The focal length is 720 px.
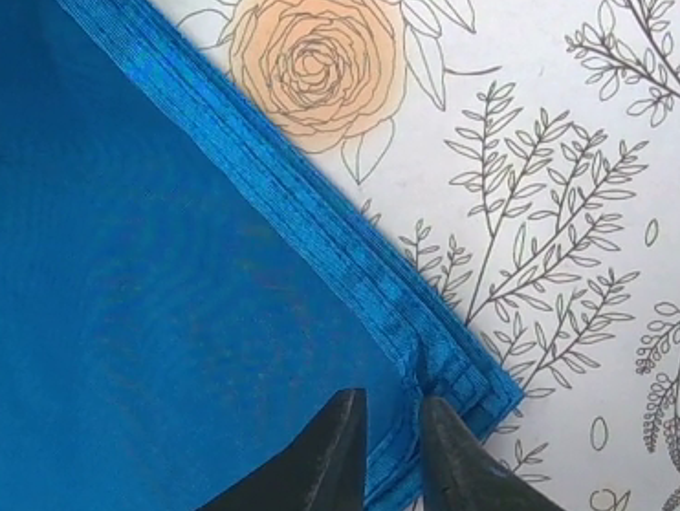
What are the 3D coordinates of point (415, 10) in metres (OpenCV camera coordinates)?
(0.017, -0.053, 0.161)

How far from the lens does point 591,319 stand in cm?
15.8

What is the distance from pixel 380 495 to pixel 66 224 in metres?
0.100

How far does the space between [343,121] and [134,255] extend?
0.060 meters

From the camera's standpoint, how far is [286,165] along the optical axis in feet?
0.547

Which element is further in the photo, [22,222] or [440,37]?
[22,222]

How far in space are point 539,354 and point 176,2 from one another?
11.5 cm

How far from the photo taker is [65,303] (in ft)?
0.600

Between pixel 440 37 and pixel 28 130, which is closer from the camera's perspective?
pixel 440 37

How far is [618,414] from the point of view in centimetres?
15.8

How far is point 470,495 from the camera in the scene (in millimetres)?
86

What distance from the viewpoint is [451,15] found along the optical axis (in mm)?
159

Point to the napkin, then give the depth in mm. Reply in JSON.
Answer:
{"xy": [48, 242], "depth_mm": 182}

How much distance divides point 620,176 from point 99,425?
139 millimetres

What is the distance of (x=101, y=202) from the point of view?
0.584 feet

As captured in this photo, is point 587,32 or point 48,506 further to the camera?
point 48,506

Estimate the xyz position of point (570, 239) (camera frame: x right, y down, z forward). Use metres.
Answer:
(0.051, -0.004, 0.157)

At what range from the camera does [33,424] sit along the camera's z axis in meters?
0.188
